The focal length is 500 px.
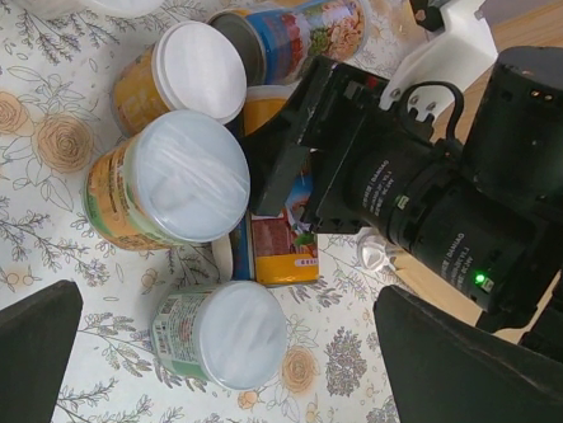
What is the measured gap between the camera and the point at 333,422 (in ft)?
1.437

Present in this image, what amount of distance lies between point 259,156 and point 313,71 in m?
0.066

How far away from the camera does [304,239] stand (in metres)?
0.350

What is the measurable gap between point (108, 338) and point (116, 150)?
123mm

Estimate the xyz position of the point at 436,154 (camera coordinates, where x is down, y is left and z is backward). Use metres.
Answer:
(-0.029, -0.080, -0.265)

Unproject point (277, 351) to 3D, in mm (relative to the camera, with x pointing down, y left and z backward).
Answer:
(91, 3, -318)

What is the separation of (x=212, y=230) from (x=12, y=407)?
181 millimetres

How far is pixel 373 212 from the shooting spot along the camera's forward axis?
280 mm

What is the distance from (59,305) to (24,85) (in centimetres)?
22.3

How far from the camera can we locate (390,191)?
0.268 metres

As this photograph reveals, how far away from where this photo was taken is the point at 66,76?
31.8 cm

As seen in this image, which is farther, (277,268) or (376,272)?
(376,272)

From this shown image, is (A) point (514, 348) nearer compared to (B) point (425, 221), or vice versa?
(A) point (514, 348)

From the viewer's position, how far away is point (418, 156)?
0.875 feet

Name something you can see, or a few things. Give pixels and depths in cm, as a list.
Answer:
- short pale-lidded green can [219, 333]: 29.0 cm

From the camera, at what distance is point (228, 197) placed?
286mm

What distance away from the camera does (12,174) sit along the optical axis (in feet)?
0.938

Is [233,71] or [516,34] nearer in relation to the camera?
[233,71]
